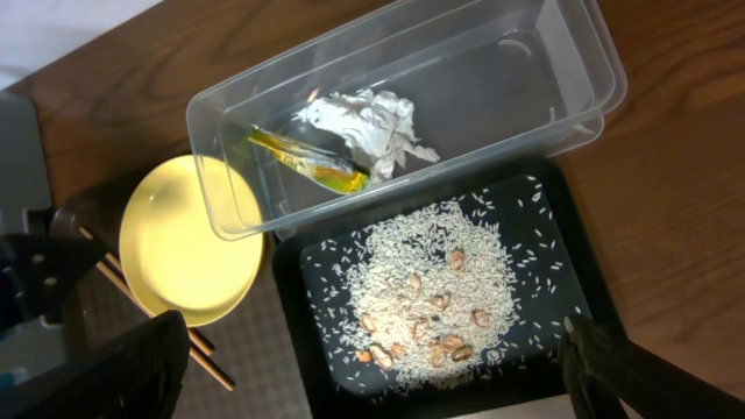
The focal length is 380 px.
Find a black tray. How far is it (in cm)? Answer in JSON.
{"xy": [510, 182], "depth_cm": 34.7}
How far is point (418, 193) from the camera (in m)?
0.37
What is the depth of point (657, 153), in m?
0.32
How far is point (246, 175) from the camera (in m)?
0.37
